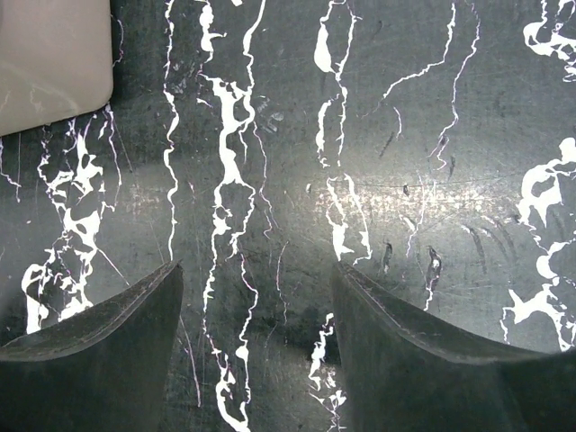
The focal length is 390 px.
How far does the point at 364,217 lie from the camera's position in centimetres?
19.9

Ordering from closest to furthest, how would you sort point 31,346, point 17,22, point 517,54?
point 31,346 < point 17,22 < point 517,54

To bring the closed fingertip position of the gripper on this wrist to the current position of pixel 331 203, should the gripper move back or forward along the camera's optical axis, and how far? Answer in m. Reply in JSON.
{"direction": "forward", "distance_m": 0.055}

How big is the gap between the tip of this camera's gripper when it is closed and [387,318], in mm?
68

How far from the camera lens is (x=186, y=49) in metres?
0.23

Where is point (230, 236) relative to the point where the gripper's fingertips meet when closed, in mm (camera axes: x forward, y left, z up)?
(65, 19, 9)

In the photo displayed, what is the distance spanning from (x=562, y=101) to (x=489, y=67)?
35mm

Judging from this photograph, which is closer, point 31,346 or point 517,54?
point 31,346

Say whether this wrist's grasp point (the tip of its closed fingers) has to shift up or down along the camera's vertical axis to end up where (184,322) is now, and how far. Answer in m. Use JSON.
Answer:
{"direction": "down", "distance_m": 0.039}

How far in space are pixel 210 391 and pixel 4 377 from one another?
0.595ft

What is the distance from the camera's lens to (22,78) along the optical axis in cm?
17.4

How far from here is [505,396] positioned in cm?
5.0

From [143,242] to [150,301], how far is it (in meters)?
0.13

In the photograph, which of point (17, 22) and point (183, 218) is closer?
point (17, 22)

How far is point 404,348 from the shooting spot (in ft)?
0.24

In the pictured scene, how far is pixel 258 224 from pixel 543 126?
0.466 ft

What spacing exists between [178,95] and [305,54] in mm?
78

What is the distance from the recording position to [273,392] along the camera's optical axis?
201 millimetres

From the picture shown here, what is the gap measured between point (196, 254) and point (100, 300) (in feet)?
0.23

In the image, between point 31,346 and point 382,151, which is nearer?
point 31,346

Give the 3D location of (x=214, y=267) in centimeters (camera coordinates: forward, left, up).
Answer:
(21.4, 4.1, -2.9)

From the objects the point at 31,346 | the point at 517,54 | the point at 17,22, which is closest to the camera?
the point at 31,346

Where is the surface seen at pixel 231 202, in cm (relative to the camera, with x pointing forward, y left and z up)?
(21.5, 3.2, 0.8)

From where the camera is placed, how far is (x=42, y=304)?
236 millimetres

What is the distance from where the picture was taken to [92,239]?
232 mm

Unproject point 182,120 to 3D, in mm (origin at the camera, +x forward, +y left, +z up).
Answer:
(226, 63, 56)

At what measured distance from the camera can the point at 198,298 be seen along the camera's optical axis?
21.4 cm
